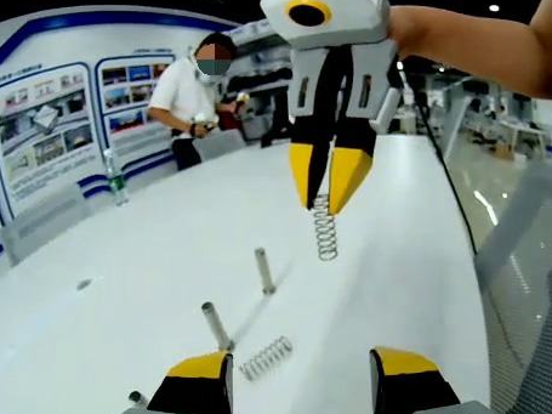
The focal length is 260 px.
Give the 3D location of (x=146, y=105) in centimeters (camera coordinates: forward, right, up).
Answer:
(210.3, -124.3, 99.4)

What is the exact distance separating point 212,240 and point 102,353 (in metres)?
0.272

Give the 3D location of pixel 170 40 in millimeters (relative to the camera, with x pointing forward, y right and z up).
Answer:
(2151, -1139, 1783)

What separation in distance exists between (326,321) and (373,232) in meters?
0.196

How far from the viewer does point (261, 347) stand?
0.714ft

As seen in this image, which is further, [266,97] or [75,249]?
[266,97]

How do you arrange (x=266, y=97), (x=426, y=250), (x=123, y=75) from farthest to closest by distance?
(x=266, y=97) > (x=123, y=75) > (x=426, y=250)

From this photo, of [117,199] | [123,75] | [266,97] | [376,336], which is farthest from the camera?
[266,97]

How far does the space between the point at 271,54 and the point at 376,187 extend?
2562 millimetres

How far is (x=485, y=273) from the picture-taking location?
0.812ft

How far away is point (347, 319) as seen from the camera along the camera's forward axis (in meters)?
0.232

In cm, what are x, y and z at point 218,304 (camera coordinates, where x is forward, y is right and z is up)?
(28.7, -7.0, -11.4)

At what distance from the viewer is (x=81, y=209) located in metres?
0.826

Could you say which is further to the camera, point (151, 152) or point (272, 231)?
point (151, 152)

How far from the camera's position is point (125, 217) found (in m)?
0.698

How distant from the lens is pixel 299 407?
15.3cm

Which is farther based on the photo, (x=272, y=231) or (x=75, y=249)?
(x=75, y=249)

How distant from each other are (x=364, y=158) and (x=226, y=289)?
23.8cm

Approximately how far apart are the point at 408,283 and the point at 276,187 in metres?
0.477

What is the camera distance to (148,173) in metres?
2.233

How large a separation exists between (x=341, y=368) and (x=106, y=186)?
229.4cm

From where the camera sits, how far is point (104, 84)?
1.673 m

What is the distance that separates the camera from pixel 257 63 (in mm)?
2618
